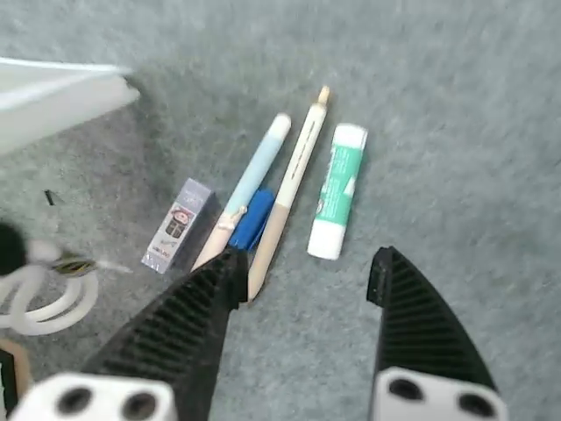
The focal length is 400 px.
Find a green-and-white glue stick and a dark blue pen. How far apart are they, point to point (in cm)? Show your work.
Green-and-white glue stick: at (337, 188), depth ≈ 23.3 cm
Dark blue pen: at (252, 220), depth ≈ 24.0 cm
Gap across the image ≈ 5.4 cm
Depth gap = 24.0 − 23.3 = 0.7 cm
Total distance = √(gap across the image² + depth gap²) = √(5.4² + 0.7²) = 5.4 cm
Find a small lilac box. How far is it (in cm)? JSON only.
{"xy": [177, 224], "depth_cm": 23.6}
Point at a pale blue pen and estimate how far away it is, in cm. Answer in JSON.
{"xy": [259, 161], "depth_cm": 24.0}
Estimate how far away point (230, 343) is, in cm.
25.4
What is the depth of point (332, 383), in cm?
25.4
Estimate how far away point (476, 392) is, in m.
0.074
